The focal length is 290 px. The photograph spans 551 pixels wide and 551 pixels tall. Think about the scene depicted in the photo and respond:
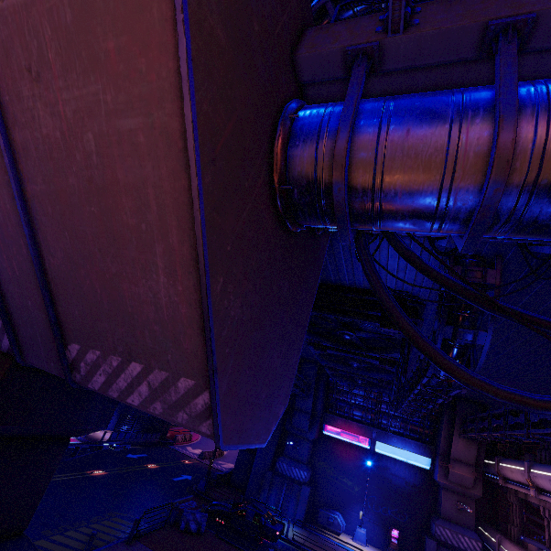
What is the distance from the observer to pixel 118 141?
9.40 ft

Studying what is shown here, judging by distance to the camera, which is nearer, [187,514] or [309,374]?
[187,514]

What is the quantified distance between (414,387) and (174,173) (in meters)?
12.5

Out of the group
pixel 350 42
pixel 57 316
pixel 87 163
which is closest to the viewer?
pixel 87 163

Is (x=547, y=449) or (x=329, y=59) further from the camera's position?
(x=547, y=449)

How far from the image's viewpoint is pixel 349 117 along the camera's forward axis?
11.0 ft

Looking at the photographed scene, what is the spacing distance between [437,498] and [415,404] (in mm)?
18125

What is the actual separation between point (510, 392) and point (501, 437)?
17.4 m

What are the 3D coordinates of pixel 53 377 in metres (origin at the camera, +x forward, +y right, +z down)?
(5.97, -4.57, 2.10)

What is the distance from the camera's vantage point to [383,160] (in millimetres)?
3378

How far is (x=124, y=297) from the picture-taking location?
3.53m

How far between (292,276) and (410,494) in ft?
98.6

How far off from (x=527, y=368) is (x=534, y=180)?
14408 mm

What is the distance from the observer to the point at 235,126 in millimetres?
2989

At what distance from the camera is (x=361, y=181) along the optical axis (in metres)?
3.54

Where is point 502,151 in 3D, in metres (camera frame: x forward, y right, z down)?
(2.72, 2.09, -1.14)

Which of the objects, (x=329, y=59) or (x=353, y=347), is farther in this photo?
(x=353, y=347)

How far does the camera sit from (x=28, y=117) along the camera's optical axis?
129 inches

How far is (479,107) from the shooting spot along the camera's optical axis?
3059mm

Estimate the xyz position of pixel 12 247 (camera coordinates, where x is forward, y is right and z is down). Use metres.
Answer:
(4.24, -3.86, -0.41)

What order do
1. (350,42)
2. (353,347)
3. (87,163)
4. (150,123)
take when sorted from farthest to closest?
(353,347) → (350,42) → (87,163) → (150,123)

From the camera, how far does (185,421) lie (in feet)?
12.4

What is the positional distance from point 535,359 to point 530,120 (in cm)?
1319
